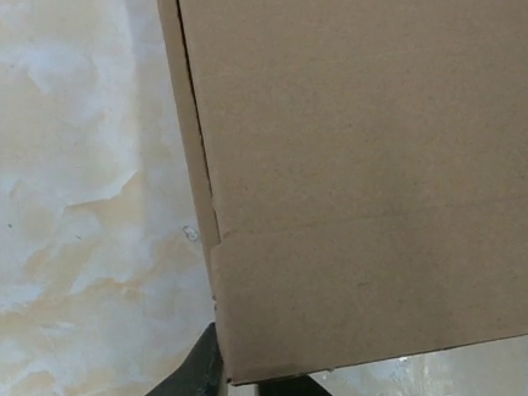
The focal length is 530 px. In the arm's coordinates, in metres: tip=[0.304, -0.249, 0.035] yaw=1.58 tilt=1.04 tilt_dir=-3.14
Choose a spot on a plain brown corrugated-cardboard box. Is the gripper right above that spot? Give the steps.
Plain brown corrugated-cardboard box: pixel (466, 135)
Spot straight below the gripper: (240, 337)
Error right in the image ≈ 0.049 m
Error up in the image ≈ 0.043 m
Image right, in the arm's axes = (cos(yaw), sin(yaw)) = (cos(1.58), sin(1.58)) = (-0.009, 1.000)
Image up, in the arm's axes = (-sin(yaw), cos(yaw)) = (-1.000, -0.009)
Move = error right · image right + error up · image up = 0.049 · (-0.009, 1.000) + 0.043 · (-1.000, -0.009) = (-0.043, 0.049) m
Target = tip + move = (0.304, -0.249) + (-0.043, 0.049) = (0.261, -0.200) m
Length of the move = √((-0.043)² + 0.049²) = 0.065 m
Lined up (within 0.02 m)? 0.065 ≥ 0.02, so no
